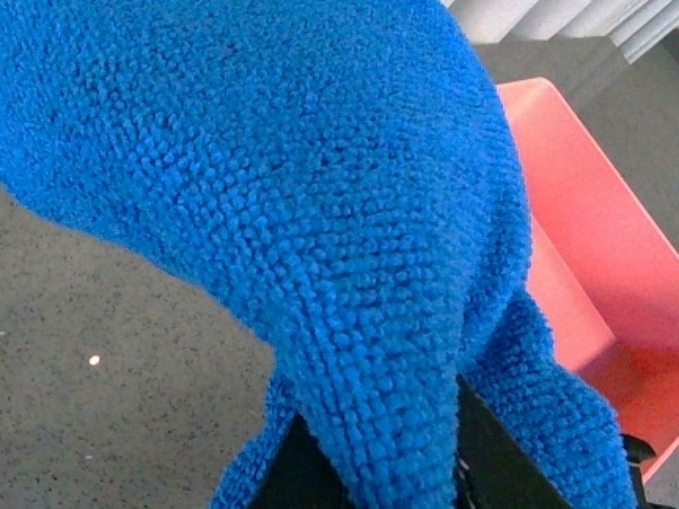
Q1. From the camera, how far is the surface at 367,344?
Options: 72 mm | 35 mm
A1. 72 mm

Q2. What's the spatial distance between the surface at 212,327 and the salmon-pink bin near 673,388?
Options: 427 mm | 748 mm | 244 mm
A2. 427 mm

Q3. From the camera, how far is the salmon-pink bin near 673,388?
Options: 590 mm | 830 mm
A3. 590 mm

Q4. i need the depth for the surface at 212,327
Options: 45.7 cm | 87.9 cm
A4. 45.7 cm

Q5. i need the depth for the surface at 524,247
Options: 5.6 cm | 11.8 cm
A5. 11.8 cm

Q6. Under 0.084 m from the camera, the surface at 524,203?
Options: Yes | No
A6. No

